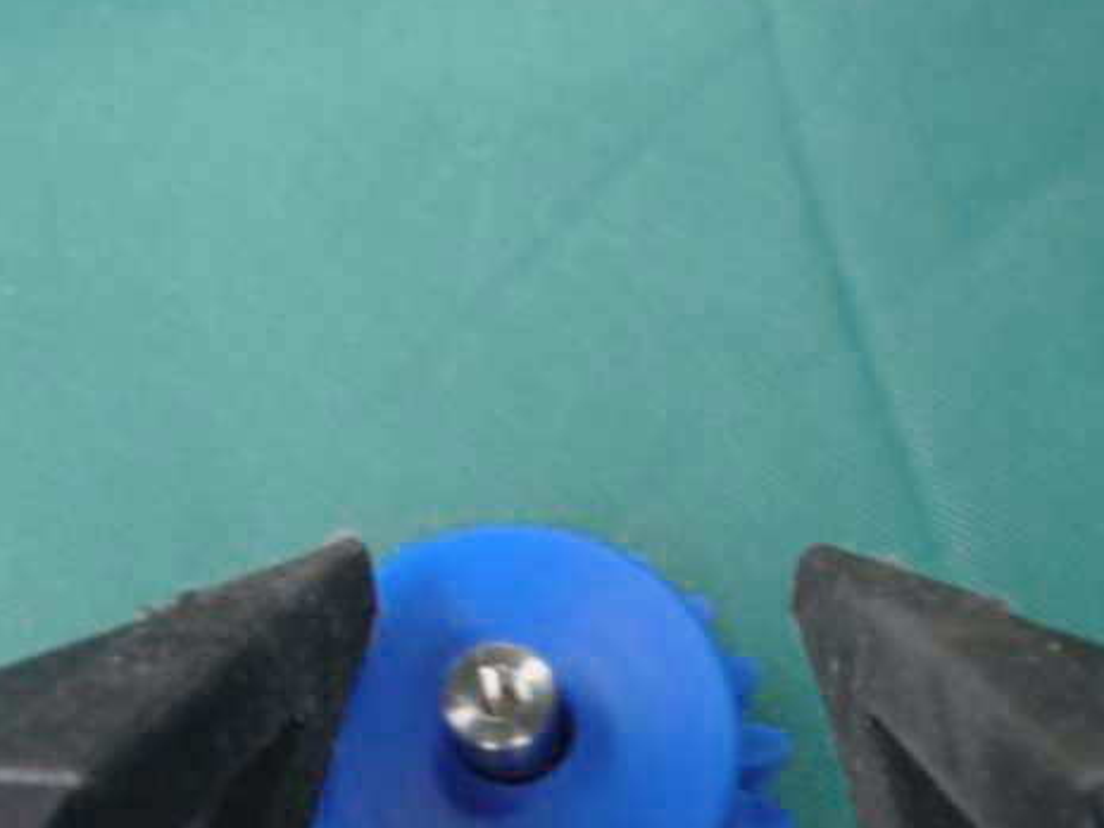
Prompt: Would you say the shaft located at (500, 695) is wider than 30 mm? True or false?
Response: false

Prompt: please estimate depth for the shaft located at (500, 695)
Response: ~164 mm

